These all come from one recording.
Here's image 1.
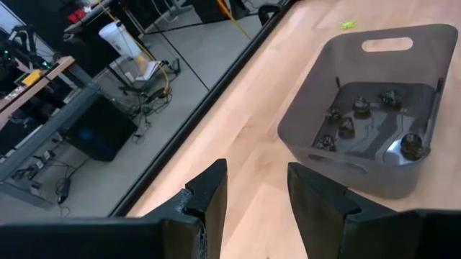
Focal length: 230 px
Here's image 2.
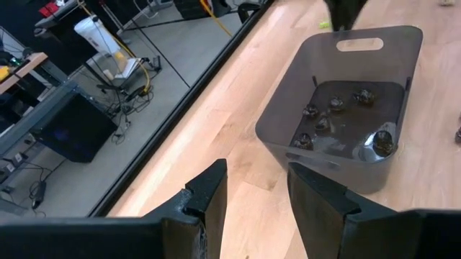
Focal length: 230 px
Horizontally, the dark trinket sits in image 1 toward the right.
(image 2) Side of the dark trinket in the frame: right.
